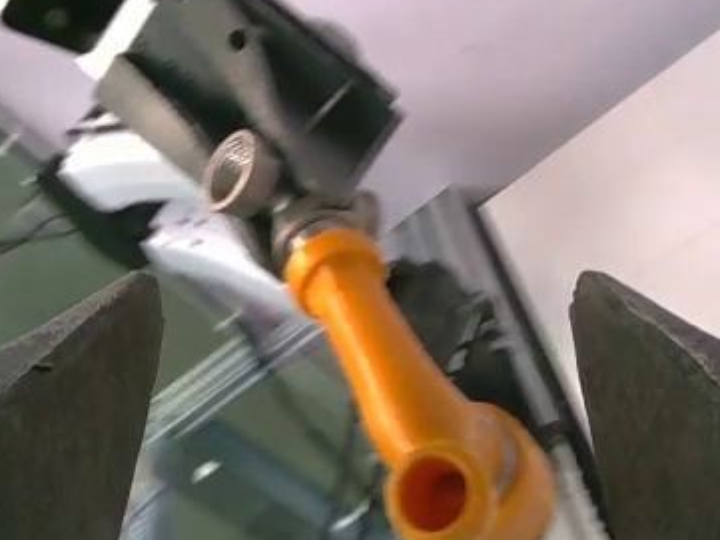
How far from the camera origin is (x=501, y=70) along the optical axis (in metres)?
0.82

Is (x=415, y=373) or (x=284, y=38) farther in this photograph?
(x=284, y=38)

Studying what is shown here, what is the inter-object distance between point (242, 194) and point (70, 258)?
2.407 ft

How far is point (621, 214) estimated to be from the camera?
0.69m

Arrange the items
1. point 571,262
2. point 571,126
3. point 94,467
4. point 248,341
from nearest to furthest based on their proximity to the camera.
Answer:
point 94,467 → point 571,262 → point 571,126 → point 248,341

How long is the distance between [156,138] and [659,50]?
27.29 inches

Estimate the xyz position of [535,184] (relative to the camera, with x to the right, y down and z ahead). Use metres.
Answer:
(0.182, -0.089, 0.799)

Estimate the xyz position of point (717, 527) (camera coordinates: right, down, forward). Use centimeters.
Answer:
(4.0, 2.9, 9.0)

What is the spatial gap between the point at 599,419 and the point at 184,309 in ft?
2.84

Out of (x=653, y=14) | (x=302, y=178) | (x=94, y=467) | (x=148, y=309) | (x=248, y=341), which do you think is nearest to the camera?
(x=94, y=467)

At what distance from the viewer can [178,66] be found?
0.28 meters

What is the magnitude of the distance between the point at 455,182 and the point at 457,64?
14.3cm

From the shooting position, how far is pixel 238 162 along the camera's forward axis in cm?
23.4

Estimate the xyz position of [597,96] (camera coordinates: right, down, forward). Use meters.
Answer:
(0.263, -0.192, 0.843)

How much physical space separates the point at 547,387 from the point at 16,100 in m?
0.59

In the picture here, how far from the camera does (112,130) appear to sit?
1.726 feet

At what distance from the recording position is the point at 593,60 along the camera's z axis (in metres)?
0.82

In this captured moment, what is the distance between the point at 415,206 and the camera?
907mm

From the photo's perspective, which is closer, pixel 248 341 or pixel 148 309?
pixel 148 309

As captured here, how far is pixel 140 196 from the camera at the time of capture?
0.56 meters

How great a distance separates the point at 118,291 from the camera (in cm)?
13.0

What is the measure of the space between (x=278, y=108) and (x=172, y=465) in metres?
0.80

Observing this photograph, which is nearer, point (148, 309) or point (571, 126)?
point (148, 309)
